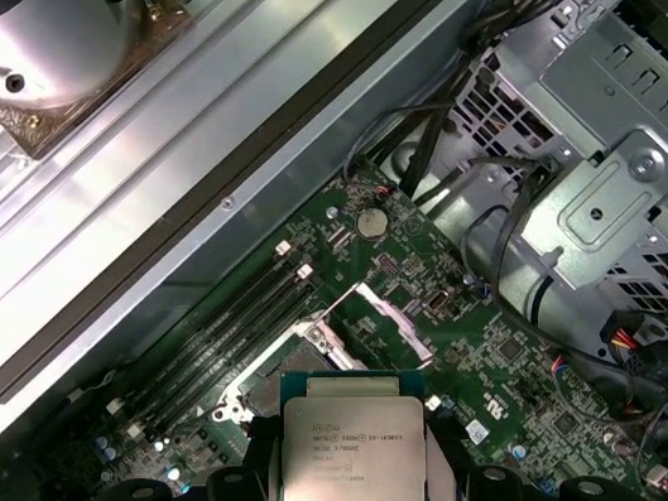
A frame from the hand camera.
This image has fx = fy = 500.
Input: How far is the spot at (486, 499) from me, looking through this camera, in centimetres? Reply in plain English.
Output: The image puts the spot at (486, 499) at a depth of 9.8 cm.
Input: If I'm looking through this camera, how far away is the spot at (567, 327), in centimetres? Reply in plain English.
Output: The spot at (567, 327) is at a depth of 34.4 cm.
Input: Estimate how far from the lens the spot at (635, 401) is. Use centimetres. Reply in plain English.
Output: Along the camera's viewing axis, the spot at (635, 401) is 32.7 cm out.
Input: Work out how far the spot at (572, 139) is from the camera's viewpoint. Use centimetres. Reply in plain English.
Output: The spot at (572, 139) has a depth from the camera of 25.9 cm.
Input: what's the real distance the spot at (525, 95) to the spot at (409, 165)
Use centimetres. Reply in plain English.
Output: As the crow flies, the spot at (525, 95) to the spot at (409, 165) is 10.4 cm.
